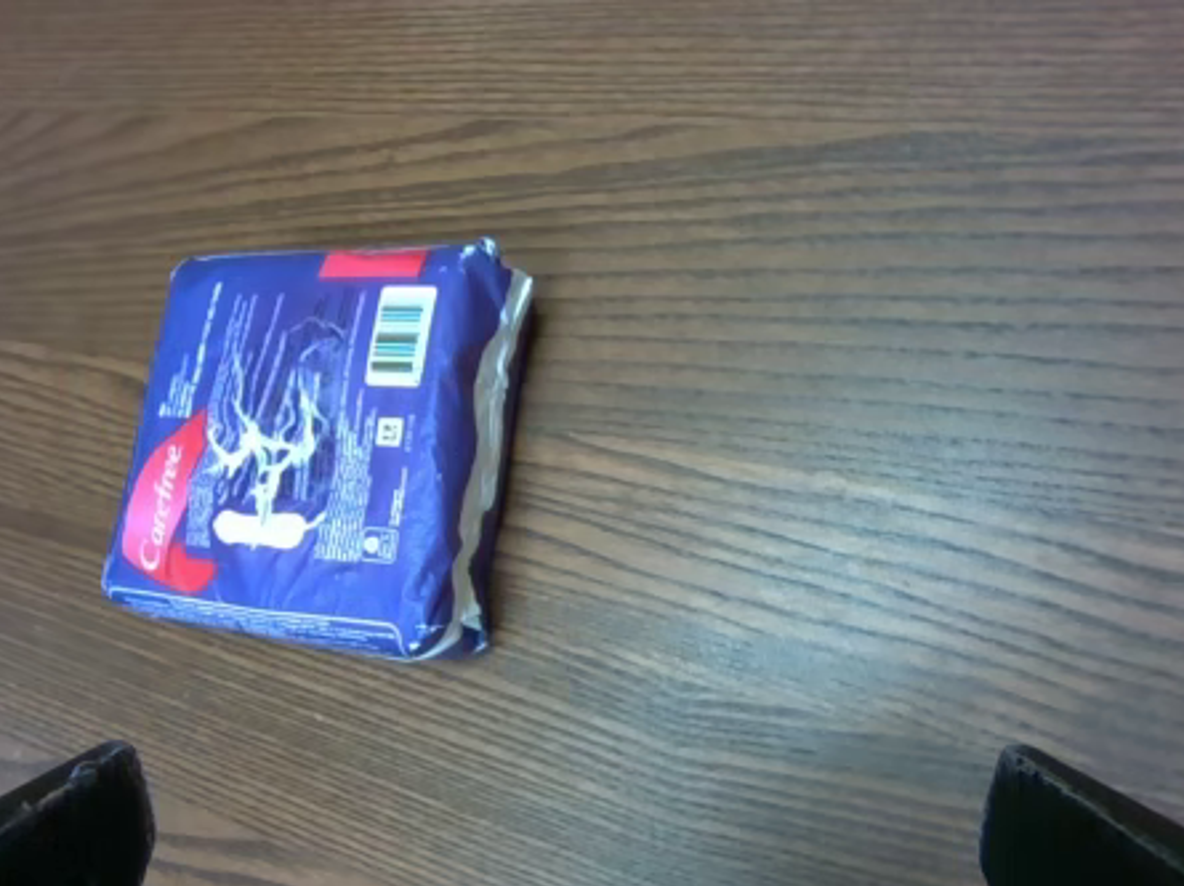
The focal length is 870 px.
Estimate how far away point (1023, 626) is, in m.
0.246
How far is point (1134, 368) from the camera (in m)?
0.251
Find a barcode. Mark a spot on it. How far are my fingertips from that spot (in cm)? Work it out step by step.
Where the fingertips would meet: at (559, 791), depth ≈ 9.5 cm
Barcode: at (405, 301), depth ≈ 26.7 cm
Forward = object depth - fingertip depth = 26.7 - 9.5 = 17.2 cm
Right of the fingertips ≈ -4.8 cm
Down from the fingertips ≈ -8.8 cm
Distance = sqrt(forward^2 + right^2 + down^2) = sqrt(17.2^2 + (-4.8)^2 + (-8.8)^2) = 19.9 cm
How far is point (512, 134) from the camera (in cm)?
33.8
